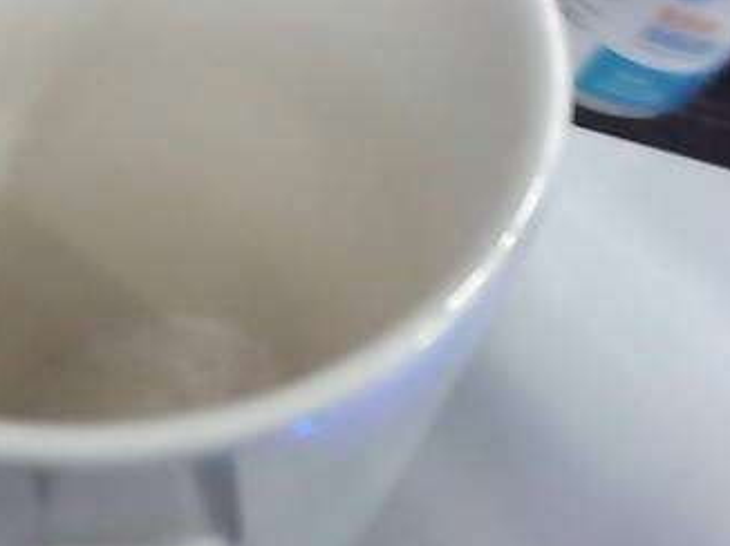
- How far away does the point at 717,484 sit from the point where this was shot?
Options: 380mm | 262mm
- 262mm
- Tell me how far it is between the point at 478,36 and the point at 650,171.
Options: 320mm | 160mm | 227mm | 113mm
- 227mm
- Please compute the straight-line distance between the point at 659,448 and the point at 717,484. (Unit: mm)
- 16mm.
